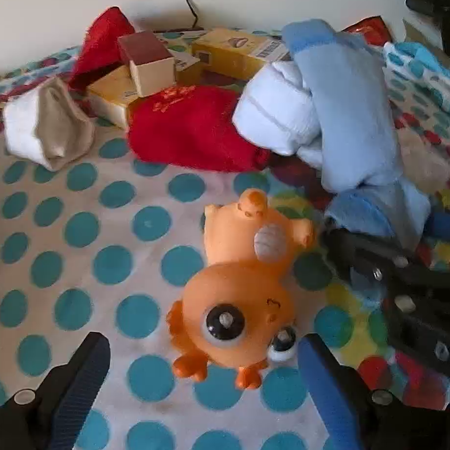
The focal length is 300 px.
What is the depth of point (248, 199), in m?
0.119
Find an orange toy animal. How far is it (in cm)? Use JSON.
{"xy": [233, 317], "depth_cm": 10.4}
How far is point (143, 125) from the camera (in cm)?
18.2
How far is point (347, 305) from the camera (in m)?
0.153
